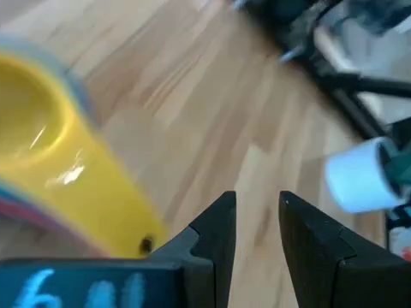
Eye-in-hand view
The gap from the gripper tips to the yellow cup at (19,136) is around 0.110 m.
